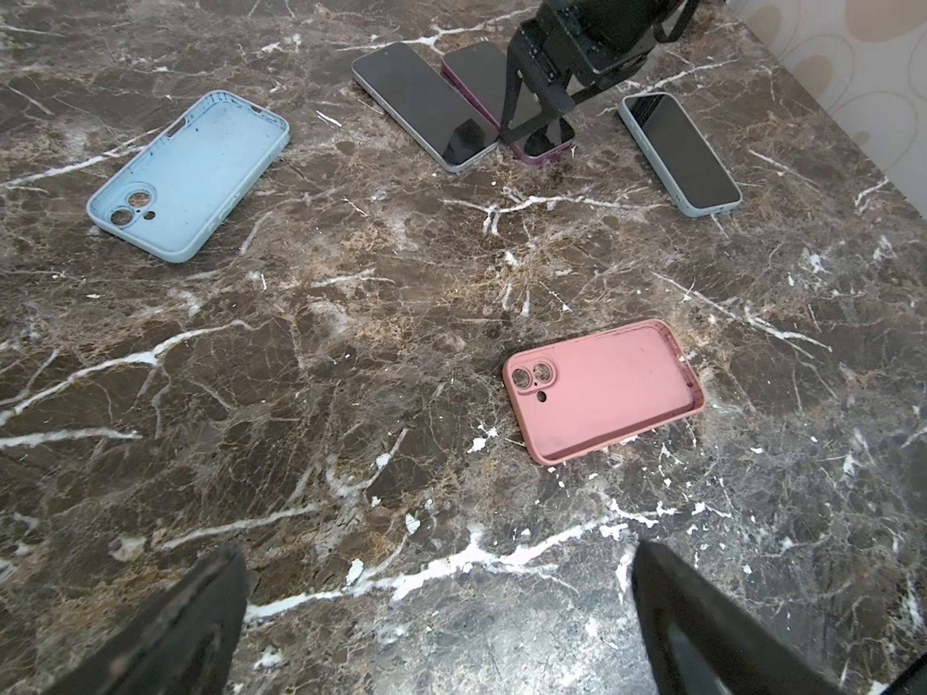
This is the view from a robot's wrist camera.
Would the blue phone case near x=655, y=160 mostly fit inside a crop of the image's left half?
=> no
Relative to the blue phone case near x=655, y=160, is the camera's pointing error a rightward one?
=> no
